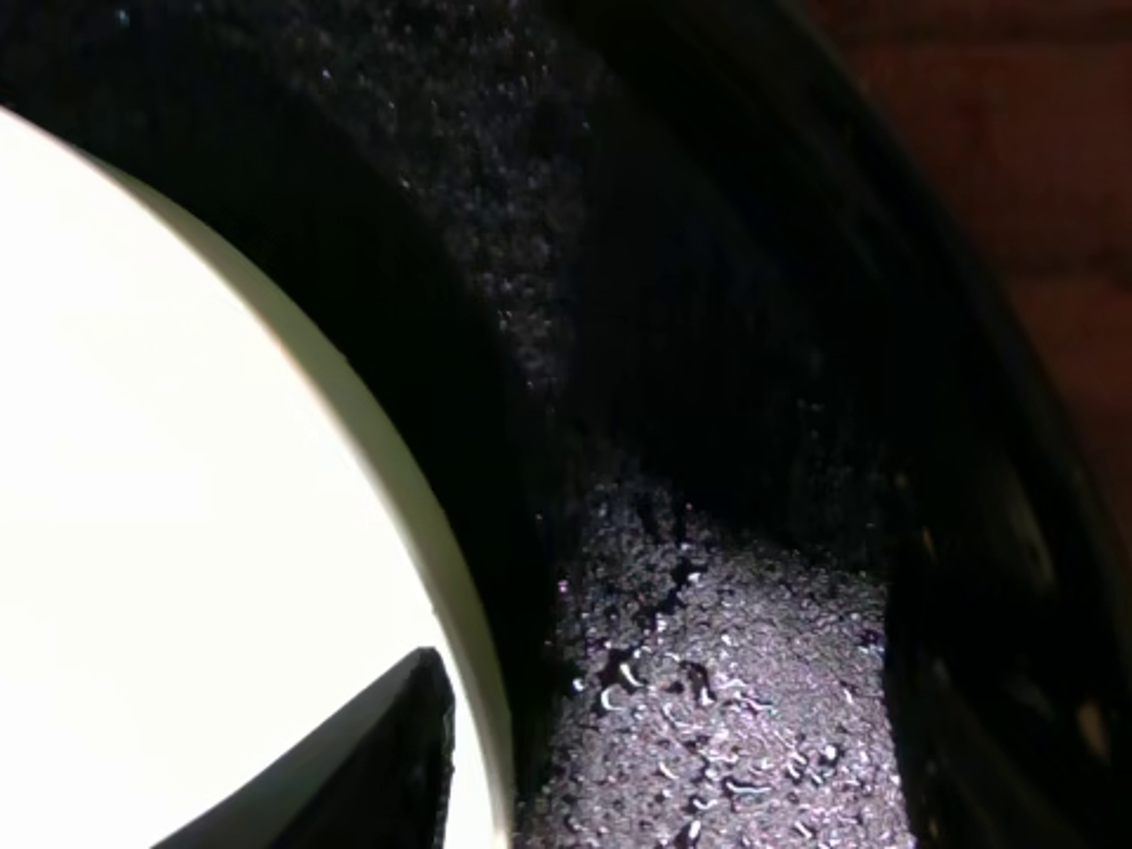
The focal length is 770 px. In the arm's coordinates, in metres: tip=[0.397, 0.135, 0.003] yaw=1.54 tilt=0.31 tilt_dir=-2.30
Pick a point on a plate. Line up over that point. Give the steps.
Plate: pixel (116, 472)
Going straight down, the gripper lands at: (670, 652)
Offset right in the picture ≈ -0.088 m
Offset up in the picture ≈ 0.019 m
Picture right, in the arm's axes = (cos(yaw), sin(yaw)) = (cos(1.54), sin(1.54)) = (0.031, 1.000)
Picture up, in the arm's axes = (-sin(yaw), cos(yaw)) = (-1.000, 0.031)
Move = offset right × picture right + offset up × picture up = -0.088 × (0.031, 1.000) + 0.019 × (-1.000, 0.031) = (-0.022, -0.087) m
Target = tip + move = (0.397, 0.135) + (-0.022, -0.087) = (0.375, 0.048) m
Distance to move = √((-0.022)² + (-0.087)²) = 0.090 m
Lined up to begin with (within 0.02 m)? 0.090 ≥ 0.02, so no
